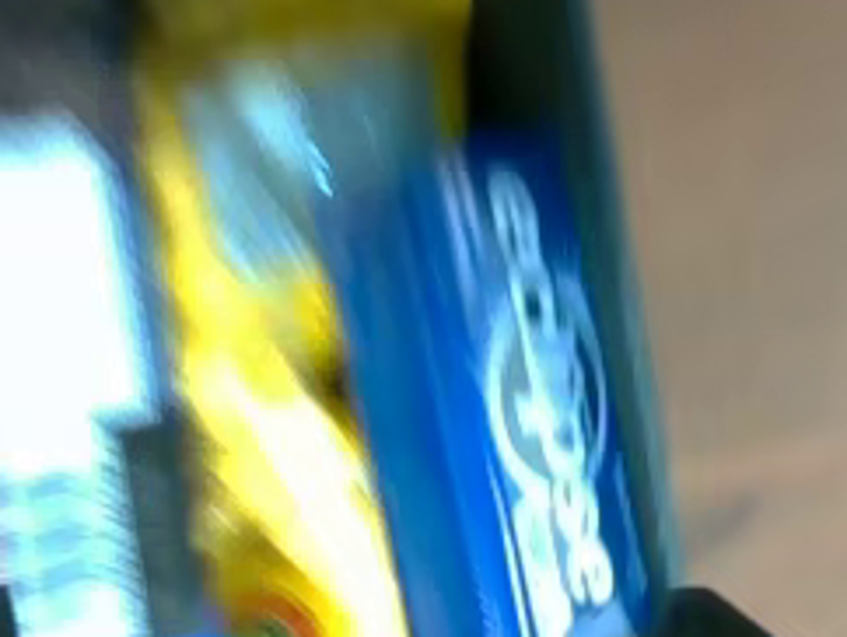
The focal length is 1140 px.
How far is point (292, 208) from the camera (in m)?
0.175
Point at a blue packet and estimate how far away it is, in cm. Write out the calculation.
Position in the image: (474, 351)
Endpoints: (371, 458), (608, 410)
Size in the image = √((608 - 371)² + (458 - 410)²) = 242 px
Real size ≈ 3.6 cm
Distance from the camera = focal length × real size / size in the image = 1140 × 3.6 / 242 = 17.0 cm
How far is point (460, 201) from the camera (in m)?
0.156
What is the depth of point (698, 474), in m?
0.258
